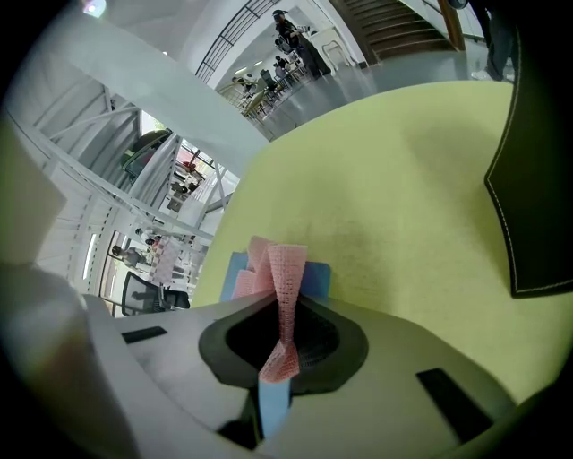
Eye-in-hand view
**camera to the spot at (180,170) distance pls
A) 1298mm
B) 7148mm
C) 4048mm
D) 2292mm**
C)

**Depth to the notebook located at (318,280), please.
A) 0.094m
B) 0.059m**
A)

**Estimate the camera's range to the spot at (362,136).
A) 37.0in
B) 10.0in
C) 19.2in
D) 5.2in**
D)

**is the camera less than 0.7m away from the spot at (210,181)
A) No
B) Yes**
A)

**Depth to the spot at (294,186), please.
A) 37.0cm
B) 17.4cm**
B)

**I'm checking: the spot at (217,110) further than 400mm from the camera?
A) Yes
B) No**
A)

